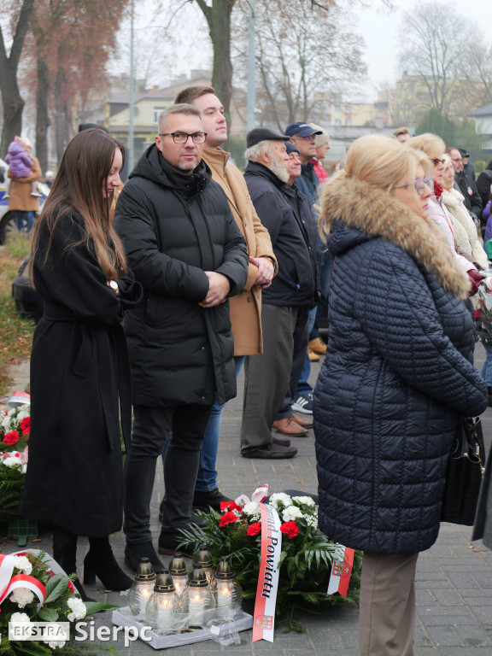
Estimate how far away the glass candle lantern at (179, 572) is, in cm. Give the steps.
Endpoints: (177, 553), (179, 595)
Real size ≈ 17.7 cm
Size in the image = √((179 − 177)² + (595 − 553)²) = 42 px
Focal length ≈ 900 px
Distance from the camera = focal length × real size / size in the image = 900 × 17.7 / 42 = 379.3 cm
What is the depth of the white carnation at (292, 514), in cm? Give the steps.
Endpoints: (282, 516), (303, 516)
Real size ≈ 9.4 cm
Size in the image = 303 − 282 = 21 px
Distance from the camera = focal length × real size / size in the image = 900 × 9.4 / 21 = 402.9 cm
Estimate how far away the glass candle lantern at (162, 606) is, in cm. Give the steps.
Endpoints: (168, 572), (157, 632)
Real size ≈ 24.6 cm
Size in the image = √((168 − 157)² + (632 − 572)²) = 61 px
Distance from the camera = focal length × real size / size in the image = 900 × 24.6 / 61 = 363.0 cm
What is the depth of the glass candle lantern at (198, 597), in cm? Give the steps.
Endpoints: (192, 569), (206, 626)
Real size ≈ 24.4 cm
Size in the image = √((206 − 192)² + (626 − 569)²) = 59 px
Distance from the camera = focal length × real size / size in the image = 900 × 24.4 / 59 = 372.2 cm
